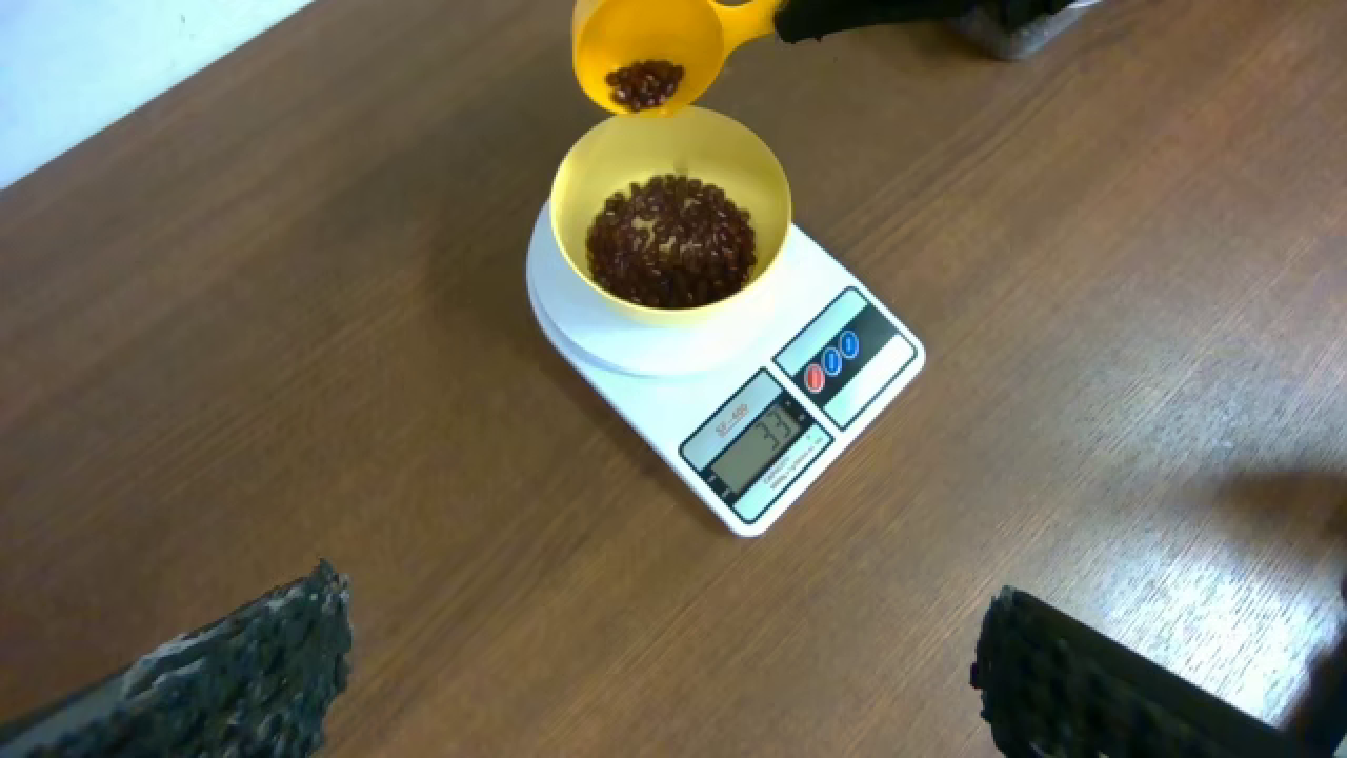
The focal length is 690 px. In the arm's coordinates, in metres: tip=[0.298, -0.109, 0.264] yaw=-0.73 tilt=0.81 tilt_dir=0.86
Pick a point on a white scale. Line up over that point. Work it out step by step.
White scale: at (750, 401)
Spot straight below the gripper: (679, 631)
Offset right in the picture ≈ 0.038 m
Offset up in the picture ≈ 0.118 m
Picture right, in the arm's axes = (cos(yaw), sin(yaw)) = (cos(-0.73), sin(-0.73)) = (0.745, -0.667)
Picture up, in the arm's axes = (-sin(yaw), cos(yaw)) = (0.667, 0.745)
Move = offset right × picture right + offset up × picture up = 0.038 × (0.745, -0.667) + 0.118 × (0.667, 0.745) = (0.107, 0.063) m
Goal = tip + move = (0.298, -0.109) + (0.107, 0.063) = (0.405, -0.046) m
Distance to move = √(0.107² + 0.063²) = 0.124 m
Lined up already (within 0.02 m)? 0.124 ≥ 0.02, so no
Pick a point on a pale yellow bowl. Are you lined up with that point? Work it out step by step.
Pale yellow bowl: at (695, 144)
Spot straight below the gripper: (679, 631)
Offset right in the picture ≈ 0.007 m
Offset up in the picture ≈ 0.252 m
Picture right, in the arm's axes = (cos(yaw), sin(yaw)) = (cos(-0.73), sin(-0.73)) = (0.745, -0.667)
Picture up, in the arm's axes = (-sin(yaw), cos(yaw)) = (0.667, 0.745)
Move = offset right × picture right + offset up × picture up = 0.007 × (0.745, -0.667) + 0.252 × (0.667, 0.745) = (0.173, 0.183) m
Goal = tip + move = (0.298, -0.109) + (0.173, 0.183) = (0.471, 0.074) m
Distance to move = √(0.173² + 0.183²) = 0.252 m
Lined up (within 0.02 m)? 0.252 ≥ 0.02, so no
